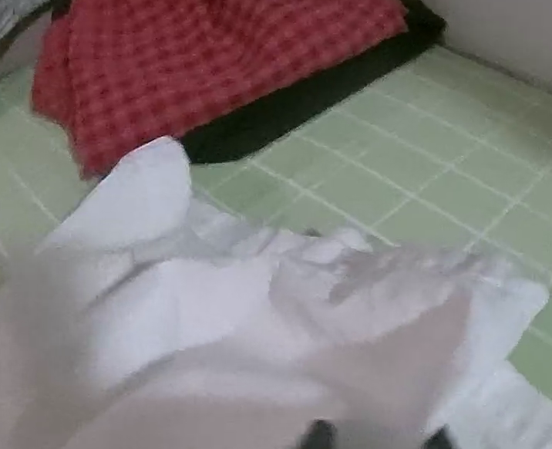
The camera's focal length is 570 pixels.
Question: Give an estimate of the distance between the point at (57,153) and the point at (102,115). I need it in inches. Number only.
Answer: 2.2

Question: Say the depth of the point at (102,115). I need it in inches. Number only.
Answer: 14.4

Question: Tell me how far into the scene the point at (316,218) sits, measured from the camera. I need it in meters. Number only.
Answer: 0.309

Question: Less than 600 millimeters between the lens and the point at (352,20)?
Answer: yes

